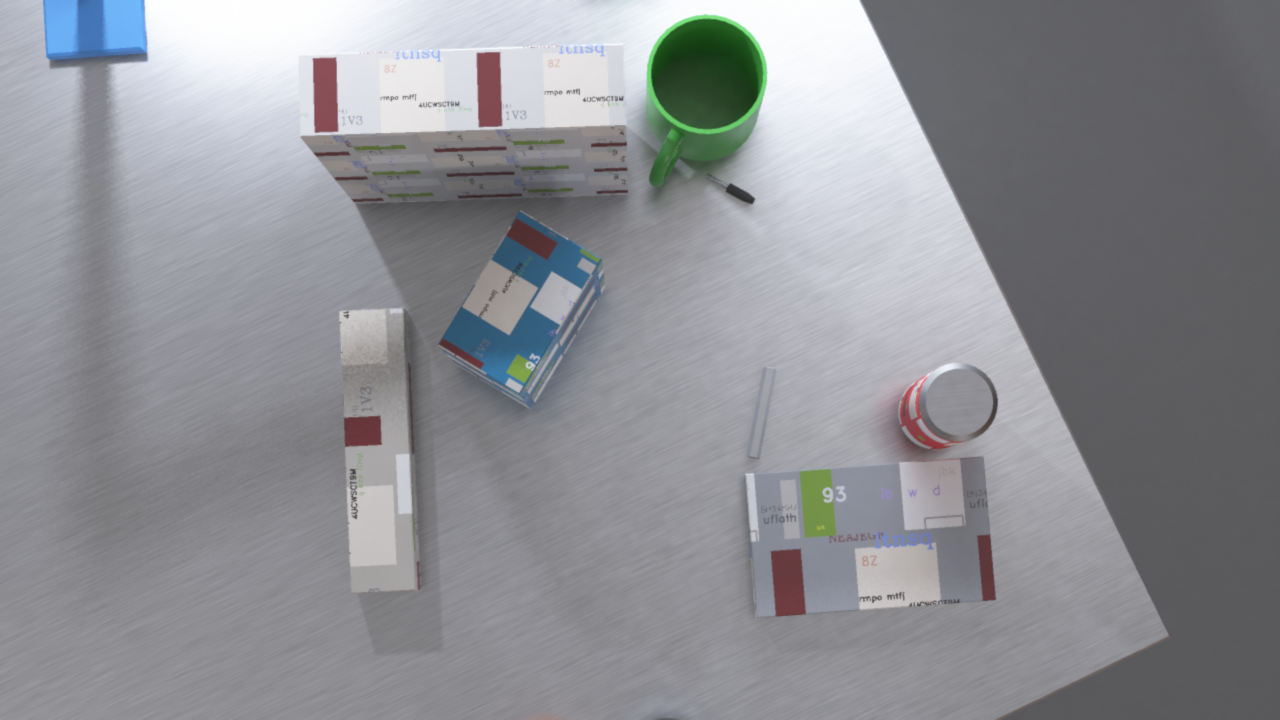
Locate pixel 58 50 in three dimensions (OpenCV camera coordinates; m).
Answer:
(-0.423, -0.225, 1.722)

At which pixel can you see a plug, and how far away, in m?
[732, 190], 1.722 m

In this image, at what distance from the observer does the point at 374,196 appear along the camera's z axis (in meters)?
1.695

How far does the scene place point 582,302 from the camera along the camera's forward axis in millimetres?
1608

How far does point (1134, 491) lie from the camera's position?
2.424 metres

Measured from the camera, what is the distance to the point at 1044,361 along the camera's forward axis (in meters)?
2.434

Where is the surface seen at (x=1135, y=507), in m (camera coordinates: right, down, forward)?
(0.508, 0.151, 2.423)

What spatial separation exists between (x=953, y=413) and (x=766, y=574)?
196 mm

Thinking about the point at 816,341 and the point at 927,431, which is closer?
the point at 927,431

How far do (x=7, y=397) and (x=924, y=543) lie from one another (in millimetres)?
671

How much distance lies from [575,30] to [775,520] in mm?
388

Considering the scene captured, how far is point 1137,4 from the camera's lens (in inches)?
97.01

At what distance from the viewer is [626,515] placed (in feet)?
5.611

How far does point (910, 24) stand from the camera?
2.462 m

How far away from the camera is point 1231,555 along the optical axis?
2.419m

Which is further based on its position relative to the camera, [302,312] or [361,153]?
[302,312]

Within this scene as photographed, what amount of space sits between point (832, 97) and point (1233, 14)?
88.7 cm
